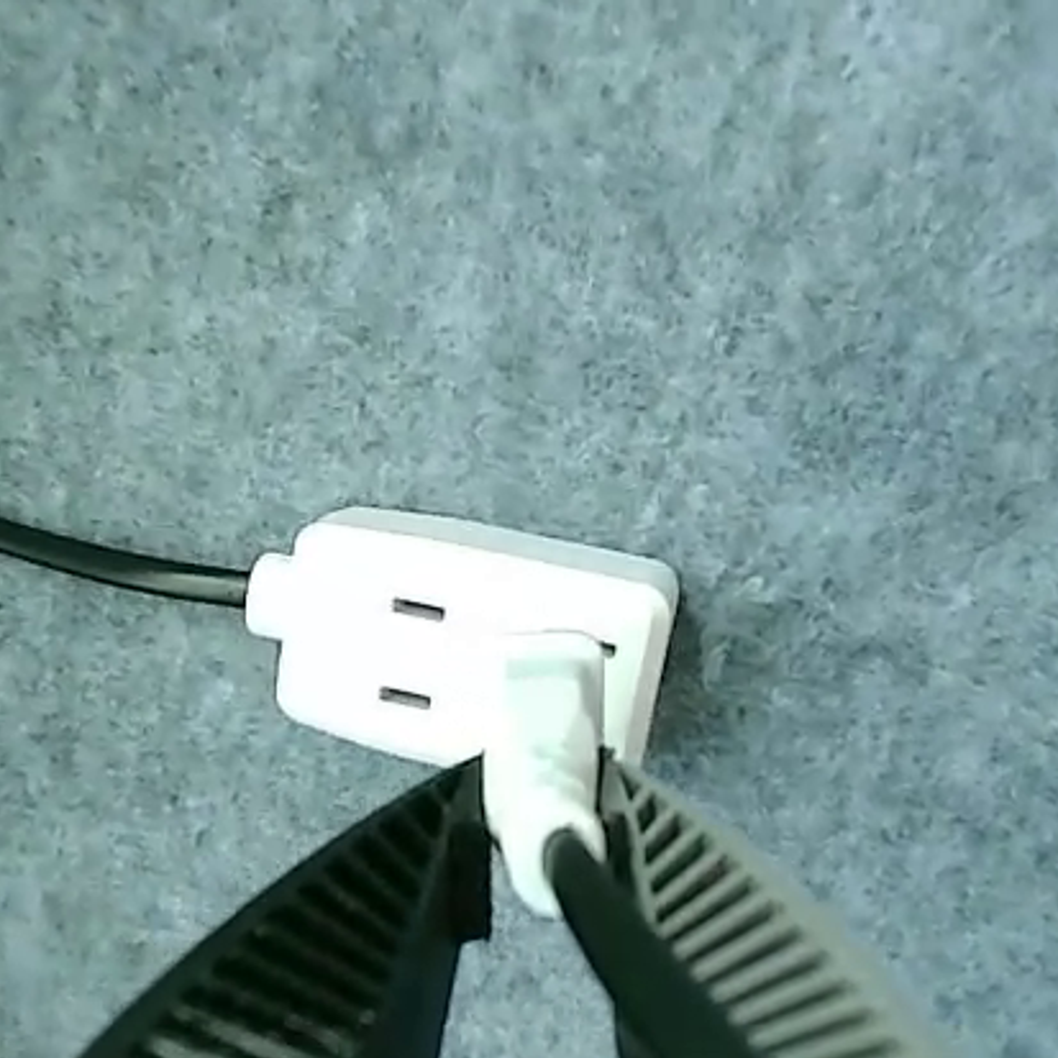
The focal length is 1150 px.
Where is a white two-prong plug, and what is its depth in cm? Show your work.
Location: (539, 733)
Edge pixels: (485, 777), (598, 775)
Size in pixels = sqrt((598 - 485)^2 + (777 - 775)^2) = 113 px
Physical size ≈ 1.2 cm
Distance from the camera = focal length * physical size / size in pixels = 1150 * 1.2 / 113 = 12.2 cm
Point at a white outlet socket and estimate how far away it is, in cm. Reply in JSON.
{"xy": [418, 639], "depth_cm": 15.0}
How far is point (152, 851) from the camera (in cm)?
18.3
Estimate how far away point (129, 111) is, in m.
0.15
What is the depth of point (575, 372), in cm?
15.0
